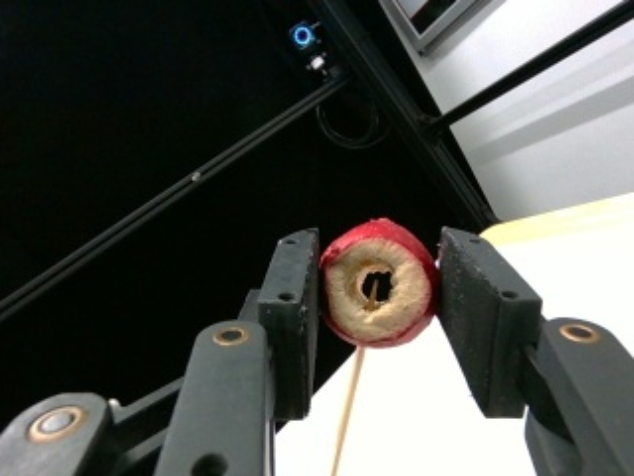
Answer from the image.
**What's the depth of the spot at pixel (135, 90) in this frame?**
126.8 cm.

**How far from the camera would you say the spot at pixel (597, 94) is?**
136.3 cm.

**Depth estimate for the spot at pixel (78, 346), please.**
111.8 cm.

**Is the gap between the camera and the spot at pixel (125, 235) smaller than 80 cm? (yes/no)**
No.

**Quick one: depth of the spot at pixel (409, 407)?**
37.1 cm.

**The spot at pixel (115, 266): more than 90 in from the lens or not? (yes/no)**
No.

